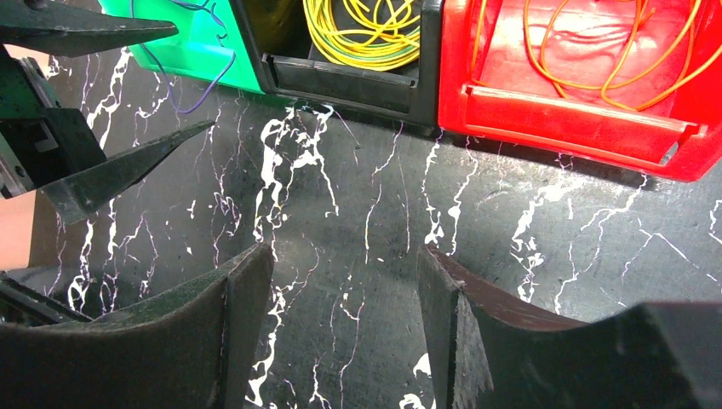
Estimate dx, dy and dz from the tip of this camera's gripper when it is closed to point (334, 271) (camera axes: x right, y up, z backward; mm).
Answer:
(-11, -26, -108)

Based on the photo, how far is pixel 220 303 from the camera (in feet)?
0.303

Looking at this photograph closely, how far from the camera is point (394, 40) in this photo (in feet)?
0.748

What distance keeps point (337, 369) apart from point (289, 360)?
0.129 ft

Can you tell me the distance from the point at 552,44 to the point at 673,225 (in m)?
0.115

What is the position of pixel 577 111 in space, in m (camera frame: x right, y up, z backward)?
(0.097, 0.043, -0.164)

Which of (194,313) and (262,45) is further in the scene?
(262,45)

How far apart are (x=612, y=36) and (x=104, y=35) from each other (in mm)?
284

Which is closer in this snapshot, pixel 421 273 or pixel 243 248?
pixel 421 273

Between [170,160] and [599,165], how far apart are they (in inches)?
12.54

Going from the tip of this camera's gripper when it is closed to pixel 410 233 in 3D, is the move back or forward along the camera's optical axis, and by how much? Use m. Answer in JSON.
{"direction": "forward", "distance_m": 0.089}

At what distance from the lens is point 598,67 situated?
19.7 centimetres

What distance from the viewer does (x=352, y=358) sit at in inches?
9.89

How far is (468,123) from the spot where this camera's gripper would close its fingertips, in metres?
0.097

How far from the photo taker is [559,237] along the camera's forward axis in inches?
8.11

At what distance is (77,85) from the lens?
0.367 m

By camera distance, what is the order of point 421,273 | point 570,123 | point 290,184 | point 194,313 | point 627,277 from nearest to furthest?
point 194,313 < point 421,273 < point 570,123 < point 627,277 < point 290,184

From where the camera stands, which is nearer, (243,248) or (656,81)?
(656,81)

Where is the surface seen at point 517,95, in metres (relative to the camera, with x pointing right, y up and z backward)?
(0.073, 0.053, -0.172)

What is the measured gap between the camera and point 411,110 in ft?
0.661

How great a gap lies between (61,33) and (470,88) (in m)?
0.214

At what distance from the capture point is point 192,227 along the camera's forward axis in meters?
0.306

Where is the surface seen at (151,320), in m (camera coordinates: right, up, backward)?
(-0.040, -0.022, -0.070)

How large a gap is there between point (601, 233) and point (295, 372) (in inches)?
8.61

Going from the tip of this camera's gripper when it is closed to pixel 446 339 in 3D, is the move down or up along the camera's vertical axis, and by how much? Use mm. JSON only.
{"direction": "down", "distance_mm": 18}

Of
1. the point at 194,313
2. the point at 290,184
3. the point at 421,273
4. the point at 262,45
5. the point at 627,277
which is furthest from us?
the point at 290,184

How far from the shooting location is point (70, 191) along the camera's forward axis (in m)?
0.178
